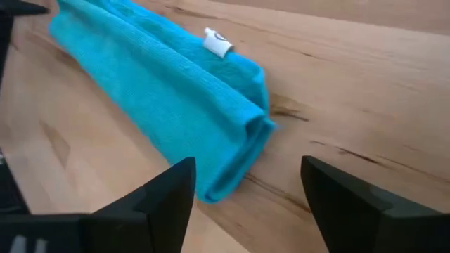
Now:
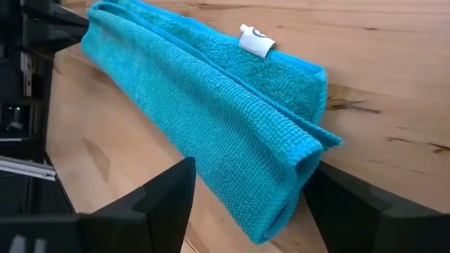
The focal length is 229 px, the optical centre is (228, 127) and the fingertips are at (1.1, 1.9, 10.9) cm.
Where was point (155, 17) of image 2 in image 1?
[128, 10]
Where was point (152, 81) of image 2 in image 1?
[122, 65]
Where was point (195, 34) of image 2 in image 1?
[166, 31]
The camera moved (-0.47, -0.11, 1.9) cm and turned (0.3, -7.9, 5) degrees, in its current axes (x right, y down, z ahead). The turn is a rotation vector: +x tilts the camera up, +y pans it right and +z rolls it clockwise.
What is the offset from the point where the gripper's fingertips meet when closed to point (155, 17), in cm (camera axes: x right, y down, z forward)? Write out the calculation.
In image 1: (128, 10)
Lens distortion: small
With the camera's turn undone = (128, 10) rotated by (-0.3, 7.9, -5) degrees = (155, 25)
Disparity in y = 25 - 17 = 8 px, too small to triangulate
Depth ~ 18.1 cm
Right of the camera = (x - centre x) * depth / focal length = (155 - 228) * 18.1 / 229 = -5.8 cm
Down from the camera = (y - centre y) * depth / focal length = (17 - 127) * 18.1 / 229 = -8.7 cm
Offset = (right, down, depth) - fingertips = (-5.8, -8.7, 18.1) - (1.1, 1.9, 10.9) = (-6.9, -10.6, 7.2) cm
Between the fingers? no
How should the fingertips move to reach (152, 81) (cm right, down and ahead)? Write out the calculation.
In image 1: (122, 65)
Lens distortion: small
With the camera's turn undone = (122, 65) rotated by (-0.3, 7.9, -5) degrees = (154, 77)
Disparity in y = 77 - 81 = -4 px, too small to triangulate
Depth ~ 16.5 cm
Right of the camera = (x - centre x) * depth / focal length = (152 - 228) * 16.5 / 229 = -5.5 cm
Down from the camera = (y - centre y) * depth / focal length = (81 - 127) * 16.5 / 229 = -3.3 cm
Offset = (right, down, depth) - fingertips = (-5.5, -3.3, 16.5) - (1.1, 1.9, 10.9) = (-6.6, -5.2, 5.6) cm
Between the fingers? no
